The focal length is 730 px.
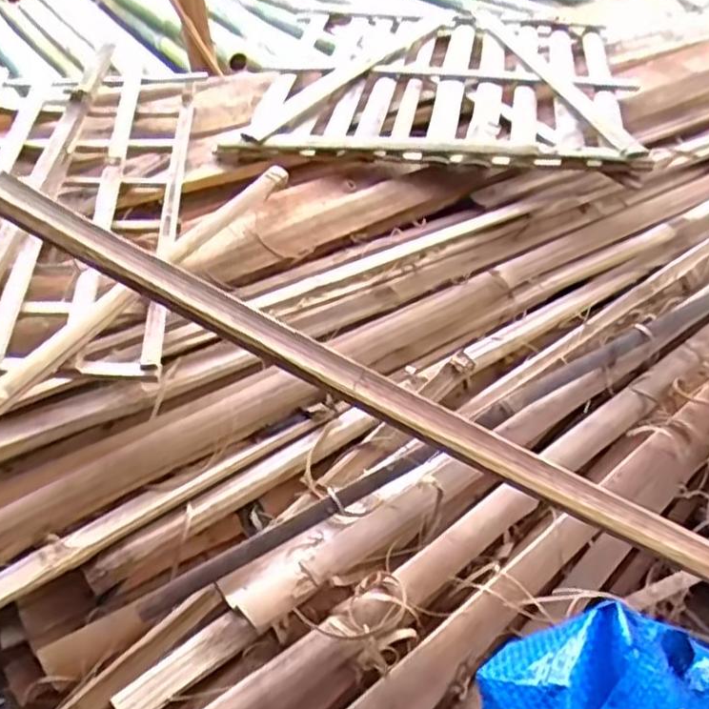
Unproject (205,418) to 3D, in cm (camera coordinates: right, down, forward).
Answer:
(-12.9, 5.6, 63.3)

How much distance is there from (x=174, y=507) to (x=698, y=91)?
789 mm

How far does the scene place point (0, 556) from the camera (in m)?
0.567

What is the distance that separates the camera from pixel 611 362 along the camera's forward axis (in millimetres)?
684

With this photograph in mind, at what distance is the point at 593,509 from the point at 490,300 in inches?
16.91

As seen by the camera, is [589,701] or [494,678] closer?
[589,701]

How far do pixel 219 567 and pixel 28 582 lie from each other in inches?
5.44

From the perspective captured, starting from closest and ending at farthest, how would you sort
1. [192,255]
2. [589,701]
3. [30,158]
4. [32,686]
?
[589,701] < [32,686] < [192,255] < [30,158]

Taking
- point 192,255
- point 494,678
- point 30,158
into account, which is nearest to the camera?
point 494,678

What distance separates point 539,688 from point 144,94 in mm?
854

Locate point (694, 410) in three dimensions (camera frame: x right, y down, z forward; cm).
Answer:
(31.4, 5.1, 67.0)

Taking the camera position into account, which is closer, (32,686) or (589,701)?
(589,701)

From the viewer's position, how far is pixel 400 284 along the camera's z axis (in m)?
0.735

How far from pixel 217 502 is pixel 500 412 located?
0.253 metres

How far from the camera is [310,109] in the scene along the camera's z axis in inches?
36.61

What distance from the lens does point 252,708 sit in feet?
1.643

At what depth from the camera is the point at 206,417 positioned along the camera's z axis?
0.634 m

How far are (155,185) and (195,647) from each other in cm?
49.0

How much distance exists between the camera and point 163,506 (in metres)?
0.581

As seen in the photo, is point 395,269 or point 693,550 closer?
point 693,550

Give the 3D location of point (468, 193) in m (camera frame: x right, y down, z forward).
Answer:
(0.130, -0.183, 0.828)

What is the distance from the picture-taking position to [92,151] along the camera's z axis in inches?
32.74

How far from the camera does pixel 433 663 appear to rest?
20.90 inches
